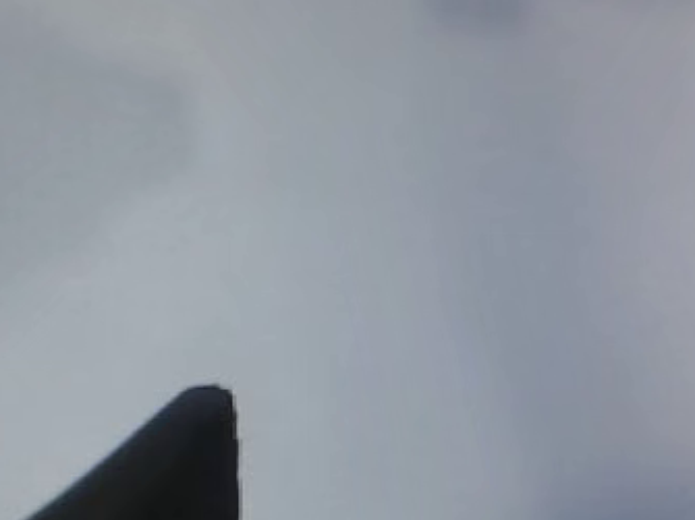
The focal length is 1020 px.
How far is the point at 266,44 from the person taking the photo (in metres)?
0.269

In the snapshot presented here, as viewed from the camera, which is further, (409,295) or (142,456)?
(409,295)

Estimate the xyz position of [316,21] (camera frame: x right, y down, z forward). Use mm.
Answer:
(-8, -63, 268)

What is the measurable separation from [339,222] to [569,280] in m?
0.066

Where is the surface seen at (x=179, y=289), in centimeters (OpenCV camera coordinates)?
(-4.4, 0.7, 28.0)

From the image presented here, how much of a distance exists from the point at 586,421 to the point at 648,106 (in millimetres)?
91

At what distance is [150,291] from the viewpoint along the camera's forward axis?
28.0 centimetres

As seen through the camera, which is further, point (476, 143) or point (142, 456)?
point (476, 143)

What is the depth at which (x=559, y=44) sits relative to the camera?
27.0cm

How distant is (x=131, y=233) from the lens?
0.911ft

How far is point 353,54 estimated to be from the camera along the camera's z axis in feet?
0.885

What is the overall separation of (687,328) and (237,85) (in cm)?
14.2

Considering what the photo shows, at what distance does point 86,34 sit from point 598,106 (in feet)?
0.446

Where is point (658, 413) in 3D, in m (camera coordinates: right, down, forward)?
(0.089, 0.044, 0.288)

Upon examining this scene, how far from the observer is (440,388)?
28.6 centimetres

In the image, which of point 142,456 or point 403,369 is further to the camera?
point 403,369

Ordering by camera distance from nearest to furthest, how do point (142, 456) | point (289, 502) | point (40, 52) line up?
point (142, 456)
point (40, 52)
point (289, 502)

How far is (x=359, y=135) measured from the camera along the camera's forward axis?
274 millimetres

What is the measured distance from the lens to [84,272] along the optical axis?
10.99 inches

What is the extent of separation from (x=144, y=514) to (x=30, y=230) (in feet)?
0.641

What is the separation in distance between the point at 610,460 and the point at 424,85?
12.0cm

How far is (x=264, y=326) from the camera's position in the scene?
28.2 cm

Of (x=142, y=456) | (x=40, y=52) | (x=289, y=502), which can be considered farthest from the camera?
(x=289, y=502)
